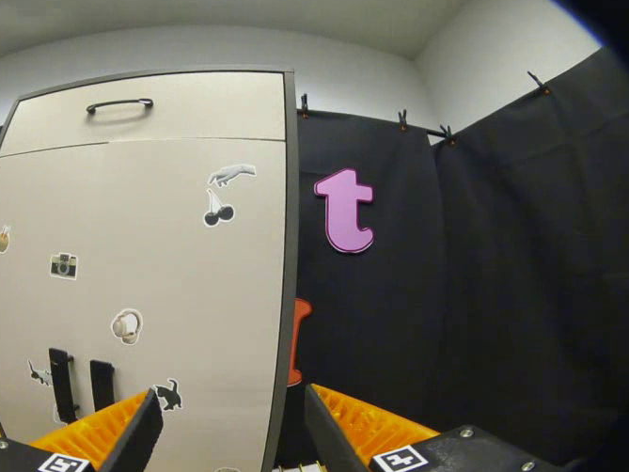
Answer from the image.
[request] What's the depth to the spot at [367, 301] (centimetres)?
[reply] approximately 81.3 centimetres
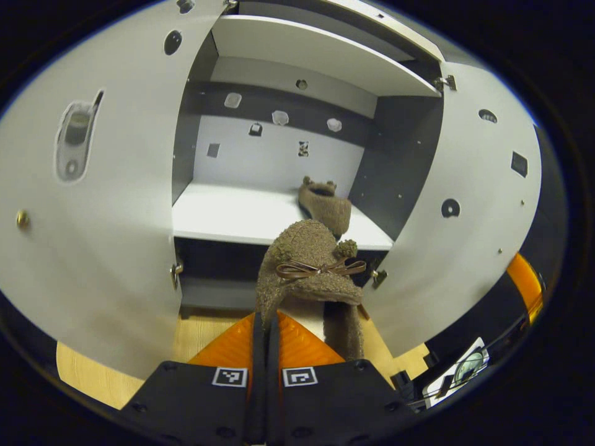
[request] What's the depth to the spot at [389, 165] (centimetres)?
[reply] approximately 52.7 centimetres
